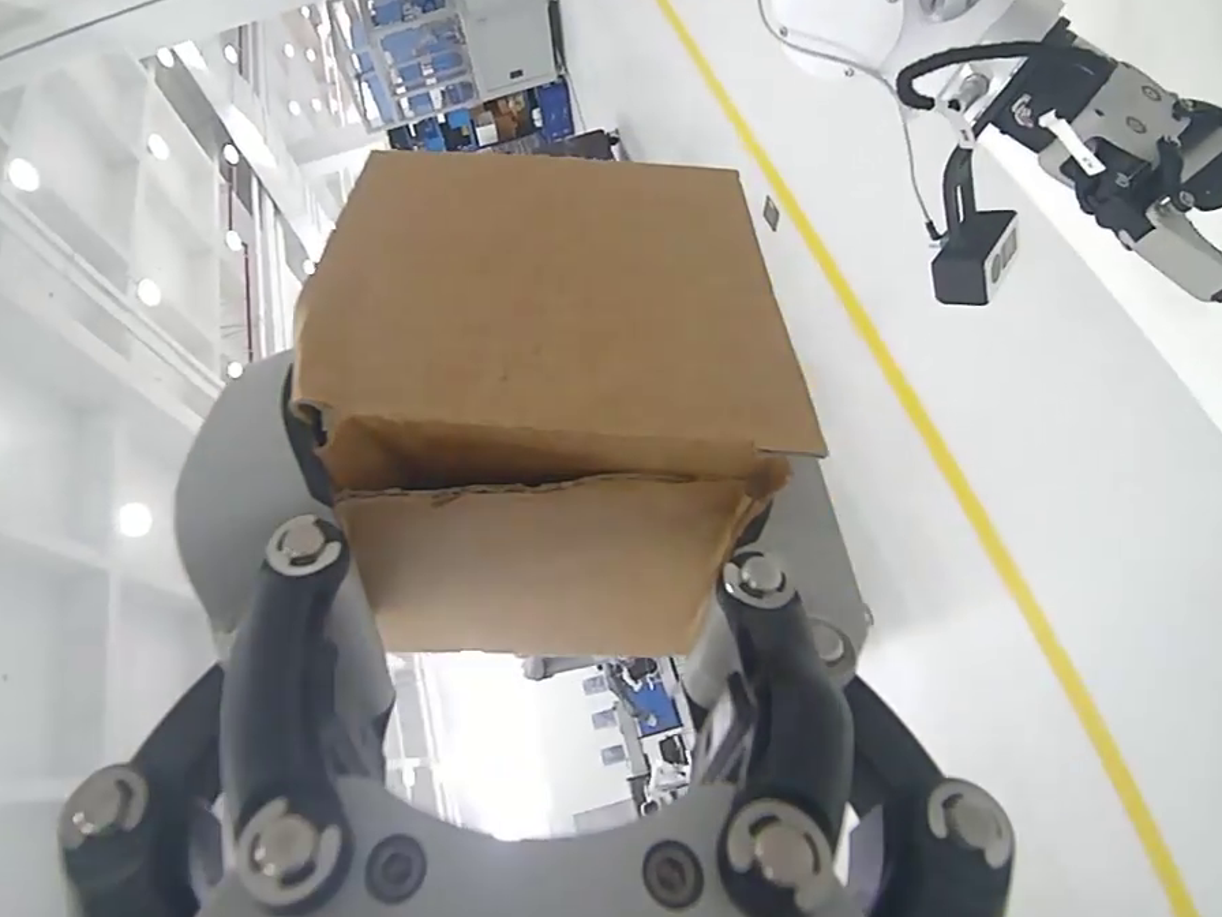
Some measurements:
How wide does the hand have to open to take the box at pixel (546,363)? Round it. Somewhere near 0.08 metres.
